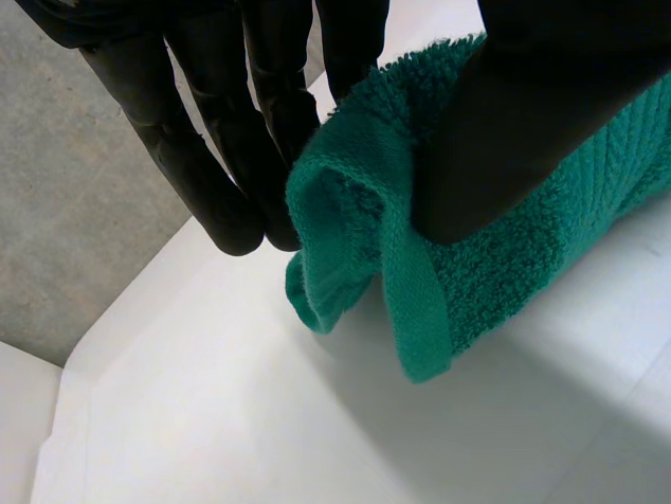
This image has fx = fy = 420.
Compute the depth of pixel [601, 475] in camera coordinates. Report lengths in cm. 13
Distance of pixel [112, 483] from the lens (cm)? 29
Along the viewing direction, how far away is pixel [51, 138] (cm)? 48
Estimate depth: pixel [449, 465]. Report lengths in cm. 16
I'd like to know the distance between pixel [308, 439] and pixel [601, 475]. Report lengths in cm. 13
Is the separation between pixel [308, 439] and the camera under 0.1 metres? no
